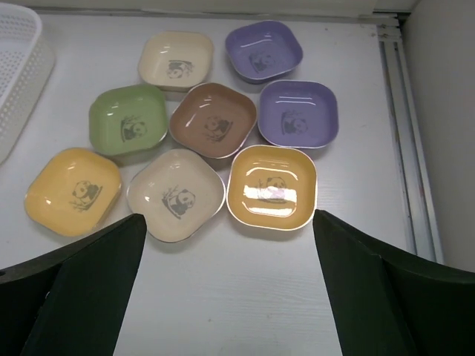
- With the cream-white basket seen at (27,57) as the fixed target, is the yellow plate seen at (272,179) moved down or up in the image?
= up
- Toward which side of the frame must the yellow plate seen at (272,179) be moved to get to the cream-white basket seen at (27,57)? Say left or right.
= left
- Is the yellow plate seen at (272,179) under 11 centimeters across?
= no
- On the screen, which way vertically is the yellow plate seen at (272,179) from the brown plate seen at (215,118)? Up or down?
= down
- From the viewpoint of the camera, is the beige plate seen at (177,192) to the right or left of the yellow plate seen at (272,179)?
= left
